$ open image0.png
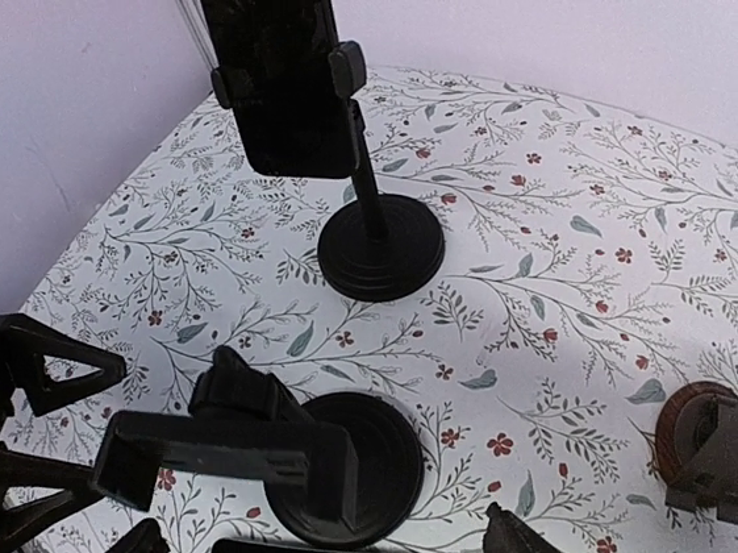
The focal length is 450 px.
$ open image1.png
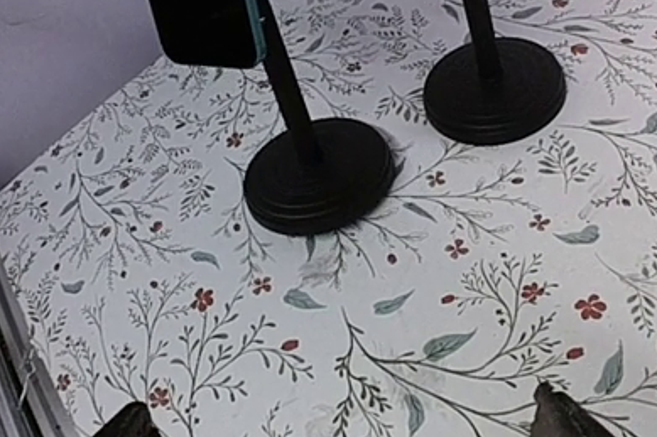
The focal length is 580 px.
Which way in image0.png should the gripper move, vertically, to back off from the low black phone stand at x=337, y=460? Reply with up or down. down
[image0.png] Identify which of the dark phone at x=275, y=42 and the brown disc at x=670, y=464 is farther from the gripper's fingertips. the brown disc
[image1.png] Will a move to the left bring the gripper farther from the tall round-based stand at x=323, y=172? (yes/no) no
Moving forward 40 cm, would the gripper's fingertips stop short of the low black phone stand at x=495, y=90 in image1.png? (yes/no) no
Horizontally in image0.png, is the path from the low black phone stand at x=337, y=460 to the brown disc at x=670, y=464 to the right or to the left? right
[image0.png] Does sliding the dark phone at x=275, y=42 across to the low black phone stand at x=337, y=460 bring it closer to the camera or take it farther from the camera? closer
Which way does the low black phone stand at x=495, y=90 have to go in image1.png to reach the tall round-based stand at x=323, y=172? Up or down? down
